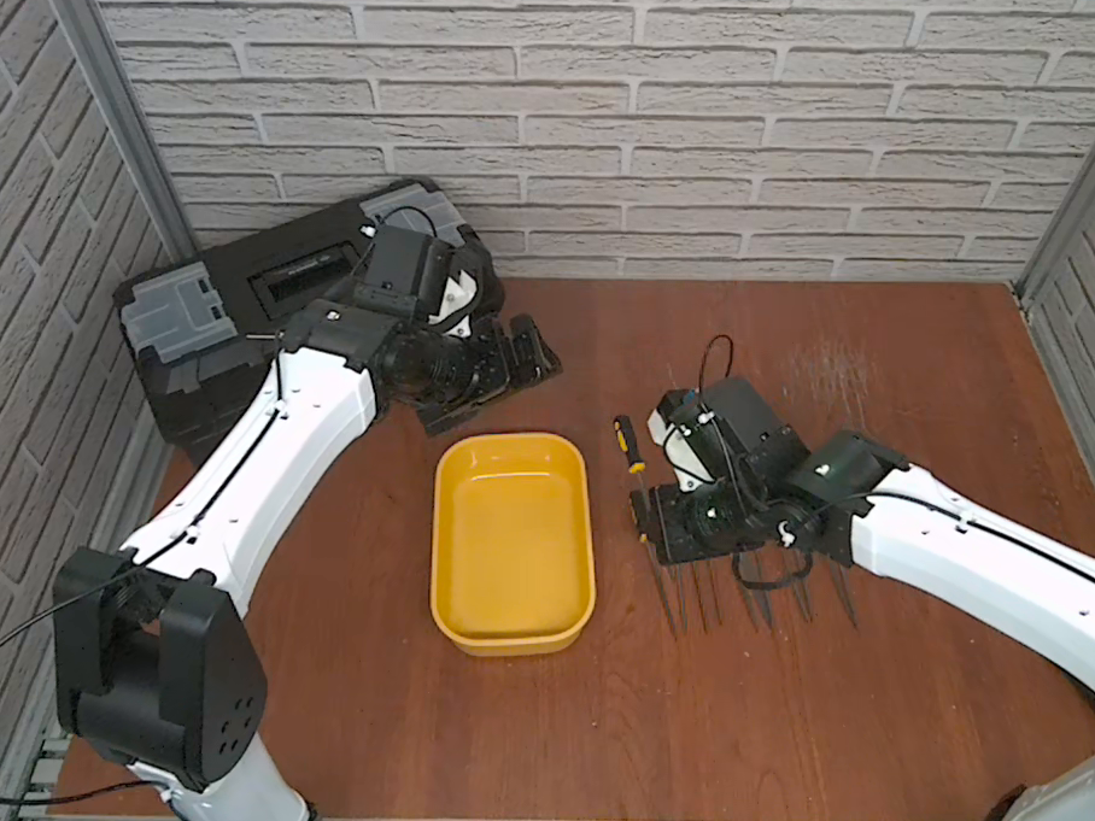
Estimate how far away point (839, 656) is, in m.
0.902
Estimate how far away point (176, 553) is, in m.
0.467
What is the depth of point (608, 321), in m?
1.205
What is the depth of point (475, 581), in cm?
94.6
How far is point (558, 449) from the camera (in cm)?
98.0
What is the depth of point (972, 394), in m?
1.117
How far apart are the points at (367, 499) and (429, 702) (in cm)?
24.9
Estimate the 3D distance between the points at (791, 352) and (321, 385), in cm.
74.6
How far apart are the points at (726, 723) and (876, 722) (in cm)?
14.8
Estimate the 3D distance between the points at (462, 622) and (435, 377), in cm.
33.1
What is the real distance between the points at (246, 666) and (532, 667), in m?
0.454
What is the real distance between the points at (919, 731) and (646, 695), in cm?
26.7
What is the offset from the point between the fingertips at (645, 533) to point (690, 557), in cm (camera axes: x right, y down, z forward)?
2.9, 0.1, -10.1
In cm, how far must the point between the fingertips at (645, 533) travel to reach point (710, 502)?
14.1
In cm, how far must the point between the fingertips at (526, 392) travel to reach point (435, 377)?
15.4
